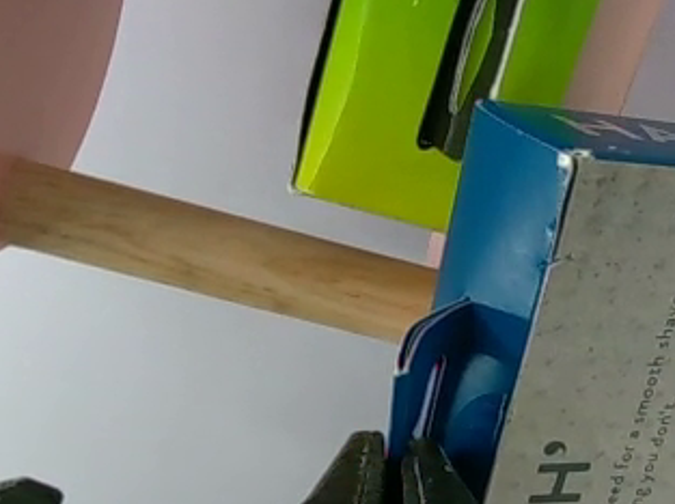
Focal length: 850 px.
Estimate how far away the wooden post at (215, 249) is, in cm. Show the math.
Real size ~ 2.8 cm
Edges: (204, 293), (225, 214)
Apparent size = sqrt((225 - 204)**2 + (293 - 214)**2) = 82 px
Depth = focal length * real size / apparent size = 850 * 2.8 / 82 = 29.0 cm
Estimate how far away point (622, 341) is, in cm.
13.5
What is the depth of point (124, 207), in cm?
28.5
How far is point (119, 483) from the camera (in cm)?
59.6
